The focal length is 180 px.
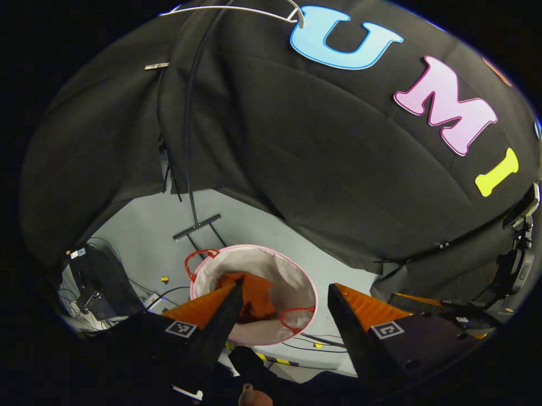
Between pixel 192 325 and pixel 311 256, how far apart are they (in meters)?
1.013

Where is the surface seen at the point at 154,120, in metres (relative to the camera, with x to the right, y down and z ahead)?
(-0.610, -0.480, 0.692)

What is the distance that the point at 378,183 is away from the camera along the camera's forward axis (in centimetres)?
57.8

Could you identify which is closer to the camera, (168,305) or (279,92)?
(279,92)

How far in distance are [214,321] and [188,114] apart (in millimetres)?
557

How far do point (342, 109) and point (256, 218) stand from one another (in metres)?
0.904

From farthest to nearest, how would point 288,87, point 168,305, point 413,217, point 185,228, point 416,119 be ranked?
1. point 185,228
2. point 168,305
3. point 413,217
4. point 288,87
5. point 416,119

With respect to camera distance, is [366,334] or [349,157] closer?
[366,334]

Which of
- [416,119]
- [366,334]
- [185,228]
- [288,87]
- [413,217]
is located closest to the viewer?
[366,334]

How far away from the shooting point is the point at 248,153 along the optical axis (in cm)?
80.6

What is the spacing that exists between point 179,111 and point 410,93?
931 mm

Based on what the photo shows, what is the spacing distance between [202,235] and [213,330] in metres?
1.057

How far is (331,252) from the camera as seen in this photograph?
983 millimetres

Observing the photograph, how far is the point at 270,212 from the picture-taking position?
3.876 feet

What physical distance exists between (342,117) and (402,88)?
0.782ft

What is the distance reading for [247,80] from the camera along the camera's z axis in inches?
20.33

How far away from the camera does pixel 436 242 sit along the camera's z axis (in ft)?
1.902

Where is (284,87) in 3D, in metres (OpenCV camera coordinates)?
(0.036, -0.441, 0.490)

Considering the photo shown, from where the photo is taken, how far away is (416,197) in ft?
1.712

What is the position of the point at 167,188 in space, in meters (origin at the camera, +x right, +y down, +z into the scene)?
(-0.772, -0.130, 1.191)

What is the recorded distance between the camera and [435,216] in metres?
0.508

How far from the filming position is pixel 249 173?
92.4cm
